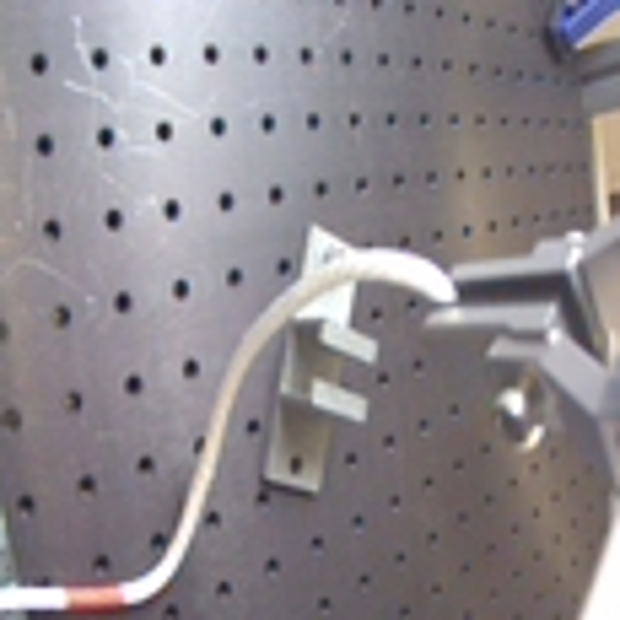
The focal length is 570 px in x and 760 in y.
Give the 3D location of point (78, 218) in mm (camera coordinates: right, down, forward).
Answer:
(-88, -26, 202)

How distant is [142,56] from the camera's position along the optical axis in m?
0.217

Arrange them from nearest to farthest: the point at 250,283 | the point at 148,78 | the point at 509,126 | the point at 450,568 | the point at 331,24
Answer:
the point at 148,78 → the point at 250,283 → the point at 331,24 → the point at 450,568 → the point at 509,126

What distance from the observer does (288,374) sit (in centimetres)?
24.8

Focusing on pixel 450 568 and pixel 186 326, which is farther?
pixel 450 568

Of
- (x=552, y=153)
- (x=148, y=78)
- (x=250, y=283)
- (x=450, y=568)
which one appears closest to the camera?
(x=148, y=78)

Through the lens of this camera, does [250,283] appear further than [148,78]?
Yes

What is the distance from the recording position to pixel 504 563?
0.339 m

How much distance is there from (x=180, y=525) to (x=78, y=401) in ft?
0.185

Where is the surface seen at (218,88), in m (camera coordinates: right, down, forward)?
(-0.040, -0.072, 0.236)

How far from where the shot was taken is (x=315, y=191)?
0.264 meters

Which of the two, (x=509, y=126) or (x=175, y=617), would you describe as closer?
(x=175, y=617)

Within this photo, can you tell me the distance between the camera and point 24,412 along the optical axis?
0.623 feet

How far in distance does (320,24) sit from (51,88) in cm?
13.2

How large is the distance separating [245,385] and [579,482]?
0.287m

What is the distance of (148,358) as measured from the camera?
0.714ft

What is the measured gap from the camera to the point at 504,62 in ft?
1.136

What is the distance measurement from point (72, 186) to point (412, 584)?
0.228 m

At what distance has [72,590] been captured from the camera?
19.2 centimetres

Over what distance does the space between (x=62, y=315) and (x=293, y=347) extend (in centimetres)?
10.0

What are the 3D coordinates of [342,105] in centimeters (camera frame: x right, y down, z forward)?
(1.6, -7.6, 27.2)

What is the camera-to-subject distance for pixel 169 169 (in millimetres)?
223

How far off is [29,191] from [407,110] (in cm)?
19.4
